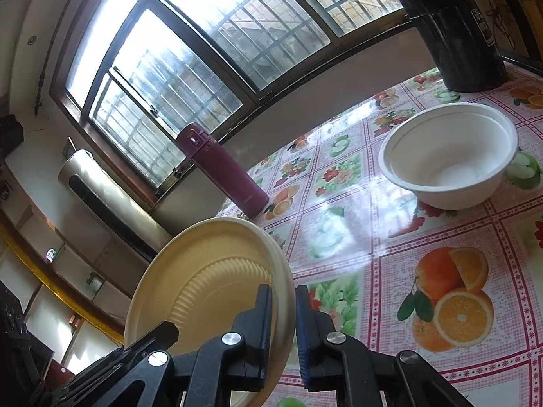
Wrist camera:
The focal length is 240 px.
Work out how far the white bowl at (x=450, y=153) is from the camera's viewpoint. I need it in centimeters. 21.6 cm.
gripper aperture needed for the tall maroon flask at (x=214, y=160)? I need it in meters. 0.059 m.
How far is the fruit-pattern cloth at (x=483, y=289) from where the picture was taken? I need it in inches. 4.9 in.
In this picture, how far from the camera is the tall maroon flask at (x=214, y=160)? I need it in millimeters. 432 mm.
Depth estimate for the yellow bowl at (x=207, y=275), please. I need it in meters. 0.190 m.
